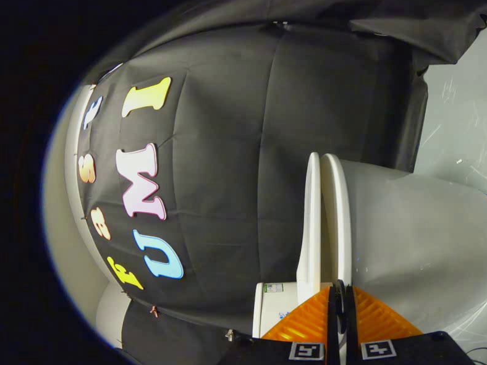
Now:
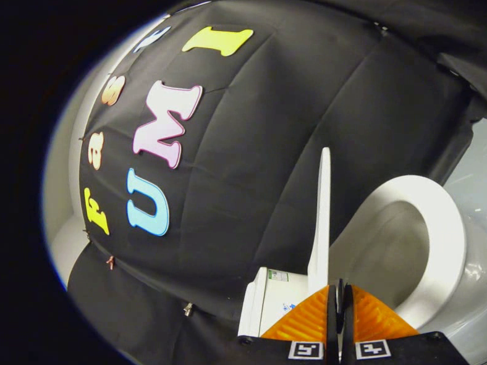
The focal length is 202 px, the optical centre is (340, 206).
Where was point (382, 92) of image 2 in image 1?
[307, 82]
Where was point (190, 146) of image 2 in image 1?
[167, 197]
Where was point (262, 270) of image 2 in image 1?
[258, 285]
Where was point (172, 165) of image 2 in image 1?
[162, 217]
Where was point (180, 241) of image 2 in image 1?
[197, 278]
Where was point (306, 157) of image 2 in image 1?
[264, 170]
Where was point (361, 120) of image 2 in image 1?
[298, 116]
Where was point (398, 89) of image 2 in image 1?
[322, 72]
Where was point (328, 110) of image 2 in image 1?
[262, 120]
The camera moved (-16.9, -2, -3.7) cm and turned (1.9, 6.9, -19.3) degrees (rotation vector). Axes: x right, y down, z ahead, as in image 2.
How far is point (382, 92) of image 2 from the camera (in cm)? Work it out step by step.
Match in image 1: (307, 82)
Lens distortion: too large to triangulate
Depth ≈ 61.2 cm
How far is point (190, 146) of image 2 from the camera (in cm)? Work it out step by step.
Match in image 1: (167, 197)
Lens distortion: too large to triangulate
Depth ≈ 56.5 cm
